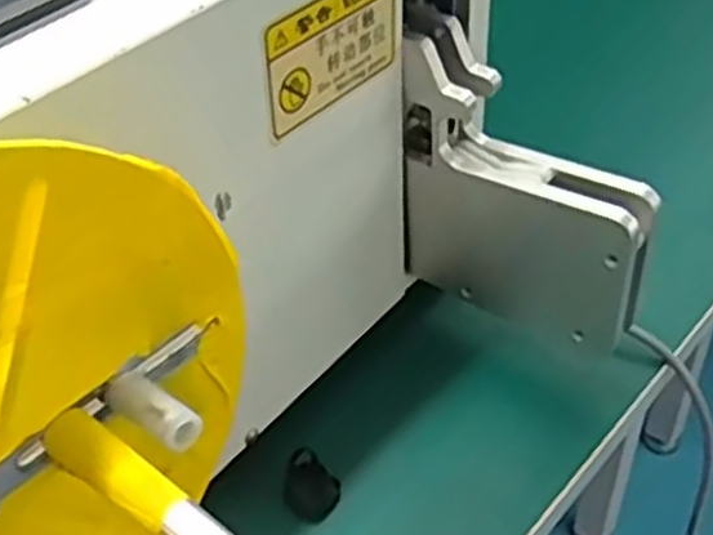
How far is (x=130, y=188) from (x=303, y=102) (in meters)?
0.135

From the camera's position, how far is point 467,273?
1.603 ft

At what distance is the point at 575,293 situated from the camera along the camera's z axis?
0.450 metres

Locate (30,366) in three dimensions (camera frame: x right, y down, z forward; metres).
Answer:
(-0.087, 0.027, 0.258)

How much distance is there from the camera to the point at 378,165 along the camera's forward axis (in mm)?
461

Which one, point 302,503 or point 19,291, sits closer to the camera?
point 19,291

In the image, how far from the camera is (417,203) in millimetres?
478

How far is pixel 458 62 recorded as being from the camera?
0.429 meters

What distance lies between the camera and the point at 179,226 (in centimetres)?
27.8

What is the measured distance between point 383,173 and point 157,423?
22.3 cm

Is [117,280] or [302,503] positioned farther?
[302,503]

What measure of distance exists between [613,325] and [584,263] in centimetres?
3.9

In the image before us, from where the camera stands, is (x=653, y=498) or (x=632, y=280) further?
(x=653, y=498)

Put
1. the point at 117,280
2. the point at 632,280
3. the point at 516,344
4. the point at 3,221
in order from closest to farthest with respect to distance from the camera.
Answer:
1. the point at 3,221
2. the point at 117,280
3. the point at 632,280
4. the point at 516,344

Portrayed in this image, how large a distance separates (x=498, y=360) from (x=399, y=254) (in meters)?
0.089

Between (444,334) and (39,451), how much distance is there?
0.299 m

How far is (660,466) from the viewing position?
1171mm

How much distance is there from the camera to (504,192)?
1.422 ft

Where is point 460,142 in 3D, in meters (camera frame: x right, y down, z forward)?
(0.051, -0.061, 0.459)

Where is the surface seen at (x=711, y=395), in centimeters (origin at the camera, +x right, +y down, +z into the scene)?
(55.0, 19.8, 146.8)

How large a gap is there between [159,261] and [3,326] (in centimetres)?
4.9

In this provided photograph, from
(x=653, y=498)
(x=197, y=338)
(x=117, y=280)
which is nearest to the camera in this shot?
(x=117, y=280)

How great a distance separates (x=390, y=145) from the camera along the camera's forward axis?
455 mm
